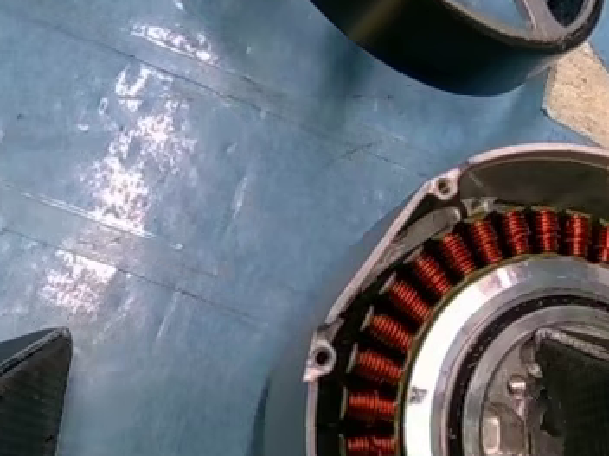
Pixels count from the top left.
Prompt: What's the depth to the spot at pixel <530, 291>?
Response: 11.1 cm

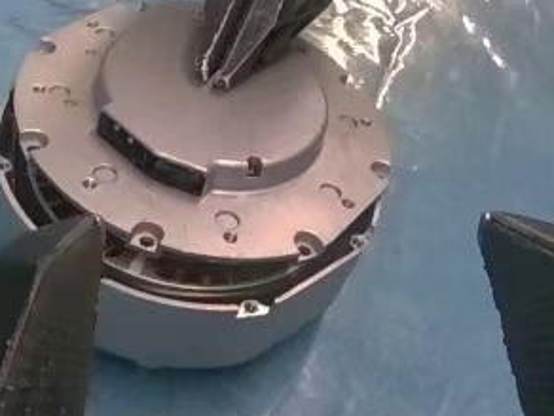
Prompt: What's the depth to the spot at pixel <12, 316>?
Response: 7.2 cm

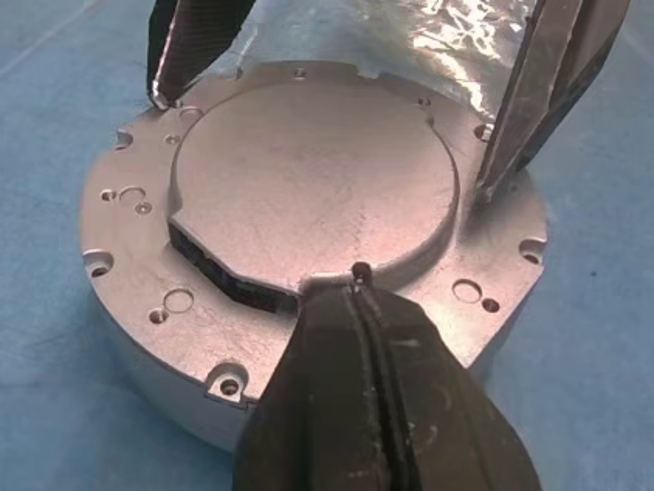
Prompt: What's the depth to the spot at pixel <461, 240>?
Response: 11.9 cm

